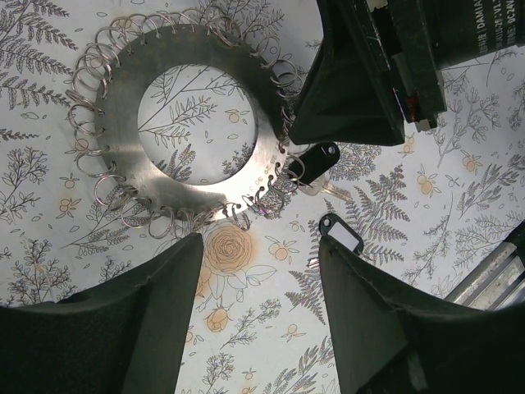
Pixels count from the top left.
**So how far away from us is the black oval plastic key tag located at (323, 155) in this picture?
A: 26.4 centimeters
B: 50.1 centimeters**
A

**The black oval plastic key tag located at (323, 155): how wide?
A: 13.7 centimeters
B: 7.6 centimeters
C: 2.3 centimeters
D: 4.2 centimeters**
C

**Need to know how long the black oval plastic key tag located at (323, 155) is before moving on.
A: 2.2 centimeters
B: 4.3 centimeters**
B

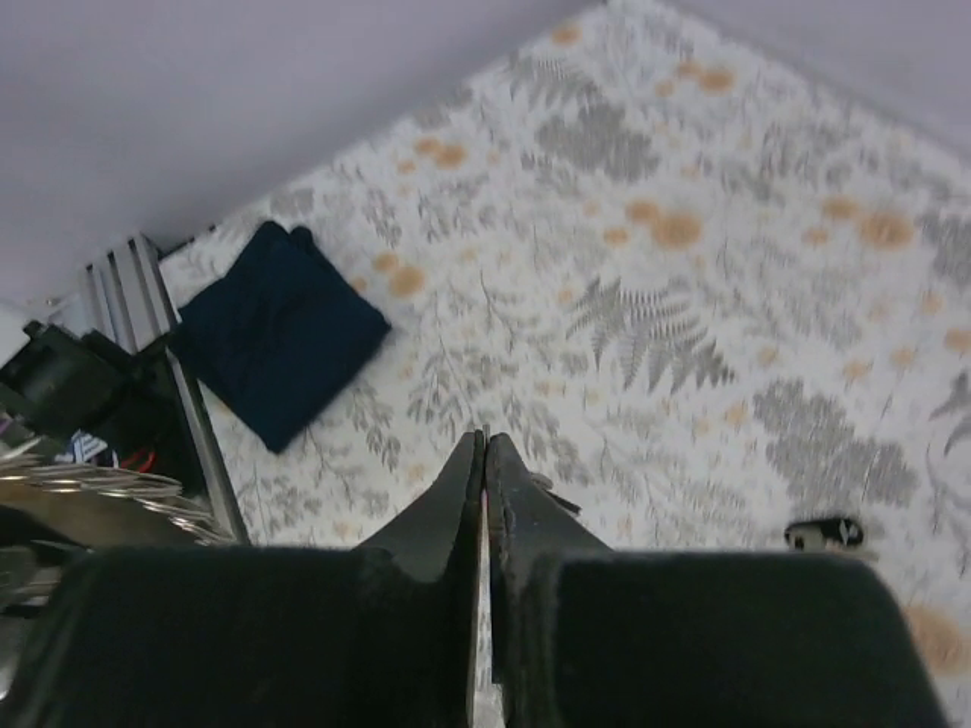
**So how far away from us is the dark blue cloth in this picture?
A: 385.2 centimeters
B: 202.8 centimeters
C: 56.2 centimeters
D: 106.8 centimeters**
C

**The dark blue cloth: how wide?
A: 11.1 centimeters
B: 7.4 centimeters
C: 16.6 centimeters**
C

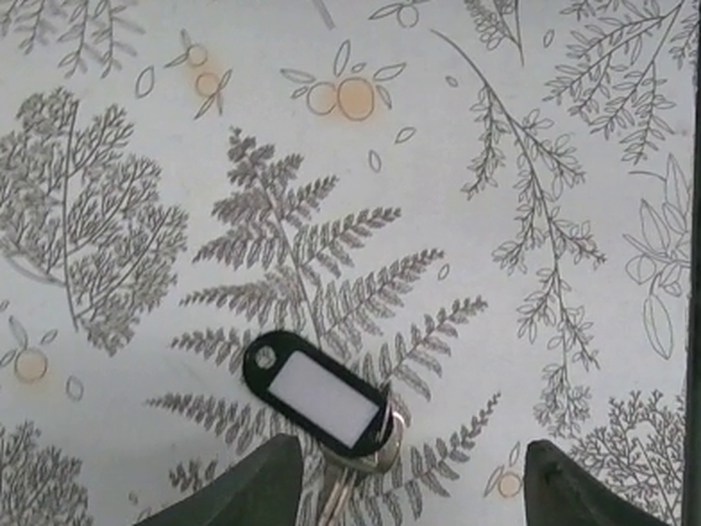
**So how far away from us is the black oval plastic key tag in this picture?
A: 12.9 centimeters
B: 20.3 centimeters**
B

